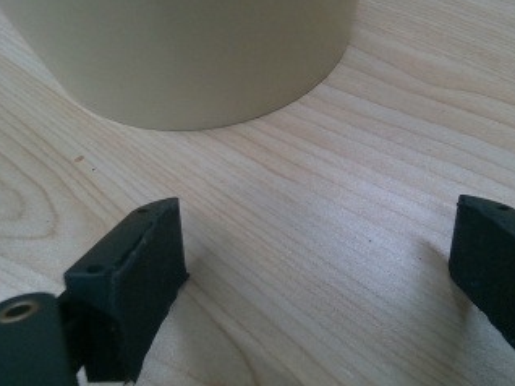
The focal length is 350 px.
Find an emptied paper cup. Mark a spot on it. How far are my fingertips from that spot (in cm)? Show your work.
Where the fingertips would meet: at (313, 211), depth ~ 11.2 cm
Emptied paper cup: at (175, 64), depth ~ 10.1 cm
Forward = object depth - fingertip depth = 10.1 - 11.2 = -1.1 cm
Right of the fingertips ~ -4.1 cm
Down from the fingertips ~ -4.3 cm
Distance = sqrt(forward**2 + right**2 + down**2) = sqrt((-1.1)**2 + (-4.1)**2 + (-4.3)**2) = 6.0 cm
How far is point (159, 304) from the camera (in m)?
0.07
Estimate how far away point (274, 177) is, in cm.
11.8
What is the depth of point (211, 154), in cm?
12.2
